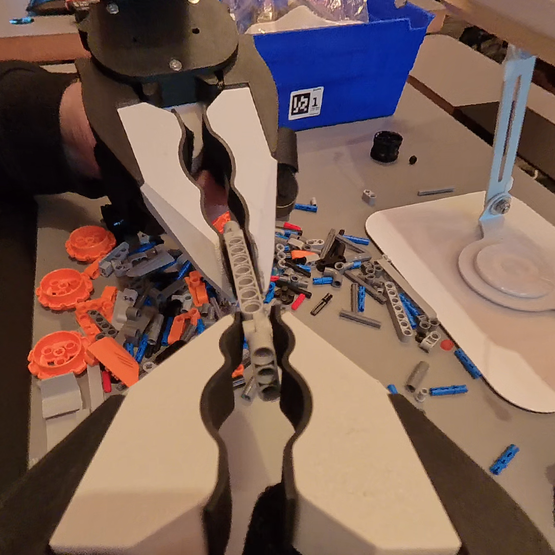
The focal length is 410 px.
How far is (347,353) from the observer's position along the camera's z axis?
285mm

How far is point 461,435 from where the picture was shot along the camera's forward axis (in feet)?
0.795

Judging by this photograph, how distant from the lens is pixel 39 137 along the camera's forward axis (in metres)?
0.326

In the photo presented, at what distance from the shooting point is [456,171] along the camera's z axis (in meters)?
0.481

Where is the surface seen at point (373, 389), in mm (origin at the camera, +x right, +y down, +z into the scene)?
(23, 27, 94)

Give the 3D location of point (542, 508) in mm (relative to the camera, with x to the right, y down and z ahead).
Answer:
(145, 127, 211)

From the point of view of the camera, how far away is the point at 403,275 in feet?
1.134

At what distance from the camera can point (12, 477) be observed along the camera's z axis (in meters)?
0.194

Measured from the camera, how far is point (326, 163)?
48.3 cm

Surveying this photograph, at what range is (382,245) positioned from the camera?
0.374m

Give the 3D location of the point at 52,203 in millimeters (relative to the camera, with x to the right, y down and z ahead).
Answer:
(-214, -64, 400)

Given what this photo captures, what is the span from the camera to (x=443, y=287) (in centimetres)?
33.7
